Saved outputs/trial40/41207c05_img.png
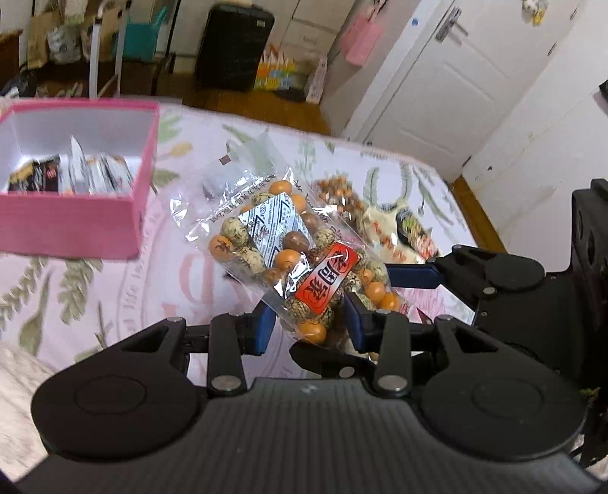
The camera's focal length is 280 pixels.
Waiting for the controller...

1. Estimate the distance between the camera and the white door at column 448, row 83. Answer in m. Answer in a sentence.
The distance from the camera to the white door at column 448, row 83 is 1.256 m.
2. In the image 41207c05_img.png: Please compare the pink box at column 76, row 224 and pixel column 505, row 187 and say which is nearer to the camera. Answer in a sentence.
Comparing how far the pink box at column 76, row 224 and pixel column 505, row 187 are from the camera, the nearer is the pink box at column 76, row 224.
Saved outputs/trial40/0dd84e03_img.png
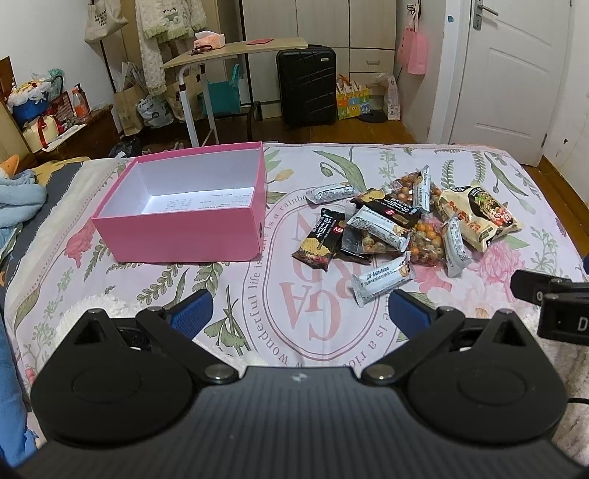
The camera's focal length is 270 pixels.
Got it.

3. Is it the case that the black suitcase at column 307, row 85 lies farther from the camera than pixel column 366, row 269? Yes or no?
yes
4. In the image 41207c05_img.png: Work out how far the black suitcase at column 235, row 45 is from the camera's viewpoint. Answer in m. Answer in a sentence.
The estimated depth of the black suitcase at column 235, row 45 from the camera is 1.264 m.
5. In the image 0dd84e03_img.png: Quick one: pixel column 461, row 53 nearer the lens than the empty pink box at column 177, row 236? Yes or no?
no
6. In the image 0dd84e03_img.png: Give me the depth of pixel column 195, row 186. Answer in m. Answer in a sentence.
Pixel column 195, row 186 appears at a camera distance of 0.570 m.
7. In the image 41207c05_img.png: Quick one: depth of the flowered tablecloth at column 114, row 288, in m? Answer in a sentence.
From where the picture was taken, the flowered tablecloth at column 114, row 288 is about 0.272 m away.
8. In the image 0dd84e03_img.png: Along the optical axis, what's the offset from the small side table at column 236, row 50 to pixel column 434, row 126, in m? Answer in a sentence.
Pixel column 434, row 126 is farther from the camera than the small side table at column 236, row 50 by 0.441 m.
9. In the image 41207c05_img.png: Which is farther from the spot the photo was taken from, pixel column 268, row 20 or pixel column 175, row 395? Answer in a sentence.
Comparing pixel column 268, row 20 with pixel column 175, row 395, the object at greater depth is pixel column 268, row 20.
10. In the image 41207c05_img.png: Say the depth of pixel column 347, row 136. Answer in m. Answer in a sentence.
Seen from the camera, pixel column 347, row 136 lies at a depth of 1.520 m.
